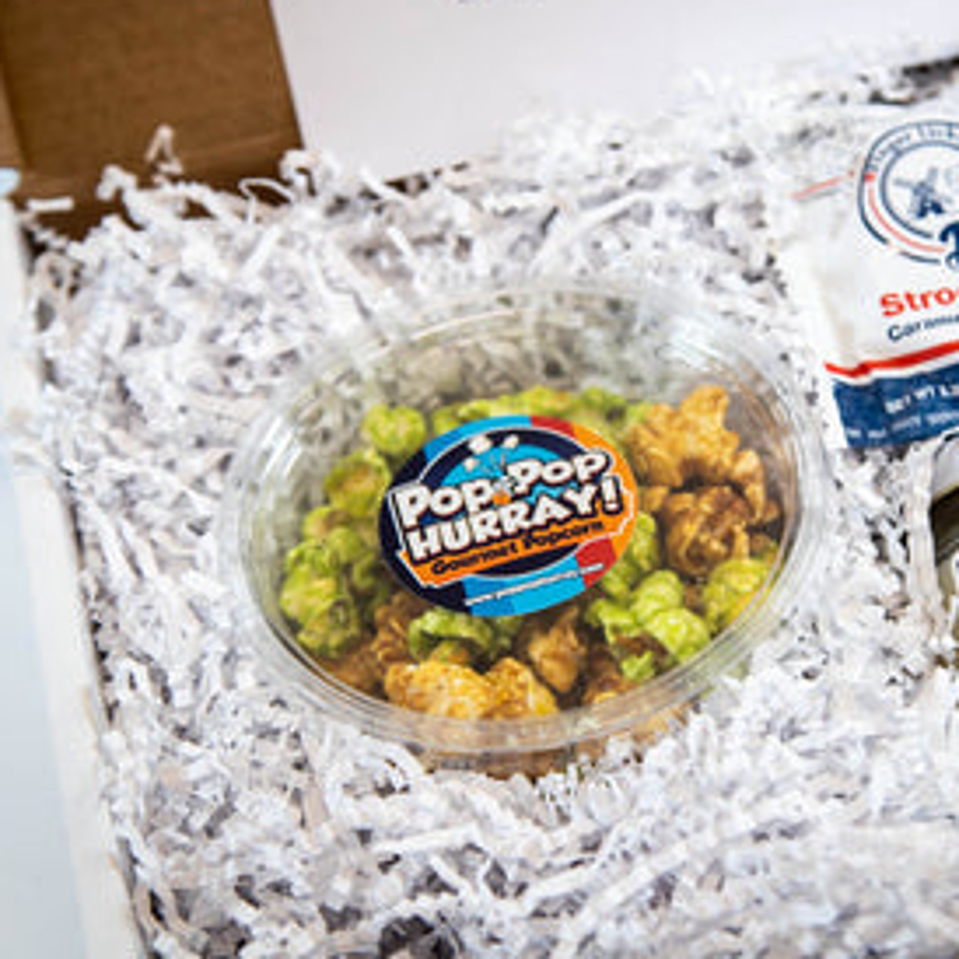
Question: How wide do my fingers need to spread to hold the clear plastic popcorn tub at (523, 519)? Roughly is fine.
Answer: 0.12 m.

